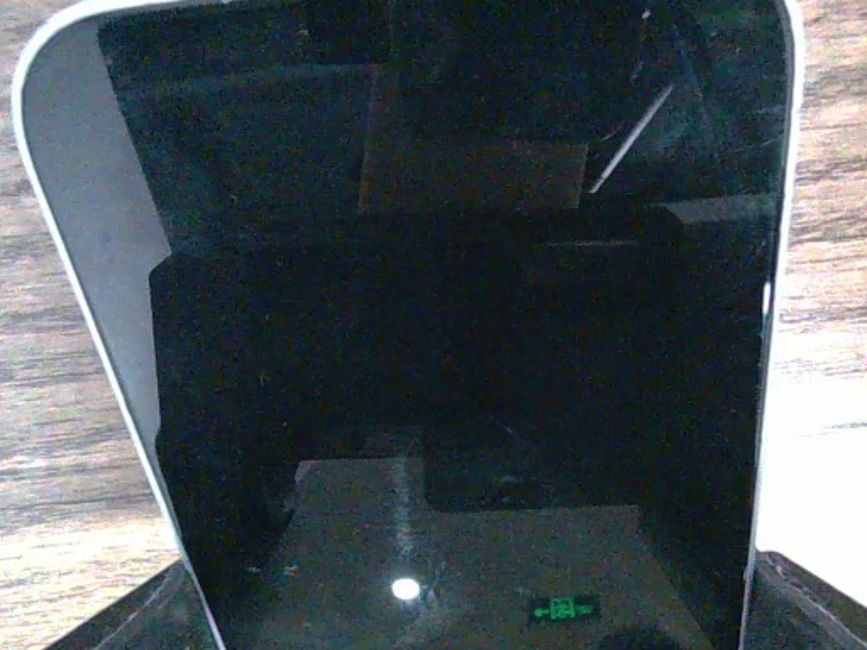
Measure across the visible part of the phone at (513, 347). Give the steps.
Actual size ~ 6.9 cm
Edge pixels: (99, 347), (766, 347)
Size in the image = 766 - 99 = 667 px
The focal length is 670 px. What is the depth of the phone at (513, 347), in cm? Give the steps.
Distance = focal length * actual size / size in the image = 670 * 6.9 / 667 = 6.9 cm
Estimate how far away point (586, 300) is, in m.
0.068
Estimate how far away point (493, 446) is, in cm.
7.3
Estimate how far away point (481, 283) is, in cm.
6.7
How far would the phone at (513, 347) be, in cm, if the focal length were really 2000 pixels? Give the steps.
Distance = focal length * actual size / size in the image = 2000 * 6.9 / 667 = 20.7 cm
